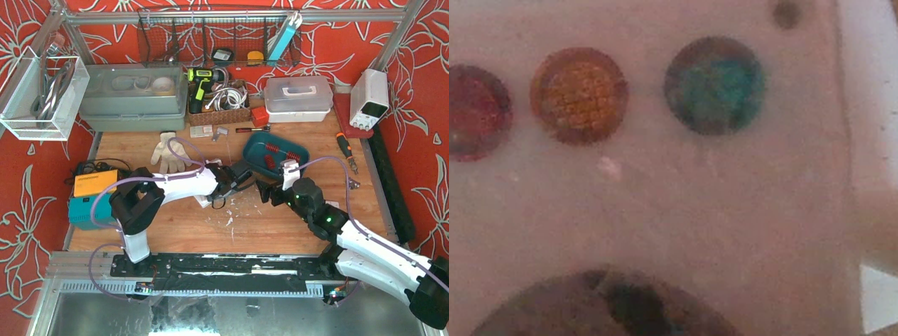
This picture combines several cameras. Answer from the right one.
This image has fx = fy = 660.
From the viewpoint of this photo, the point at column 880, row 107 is 0.123 meters away.
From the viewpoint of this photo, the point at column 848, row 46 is 0.122 meters away.
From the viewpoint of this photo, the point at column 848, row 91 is 0.122 meters away.
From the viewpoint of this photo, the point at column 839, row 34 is 0.120 meters away.
